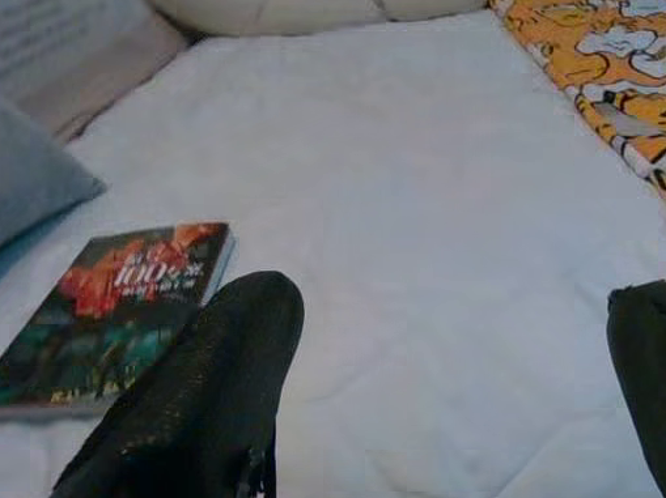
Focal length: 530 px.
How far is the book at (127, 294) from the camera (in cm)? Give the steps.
Real span ~ 20.7 cm
Edge pixels: (26, 413), (188, 223)
Apparent span = sqrt((188 - 26)**2 + (413 - 223)**2) = 250 px
Depth = focal length * real span / apparent span = 530 * 20.7 / 250 = 43.9 cm
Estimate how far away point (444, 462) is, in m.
0.334
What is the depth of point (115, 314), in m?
0.422
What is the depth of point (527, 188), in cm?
55.8
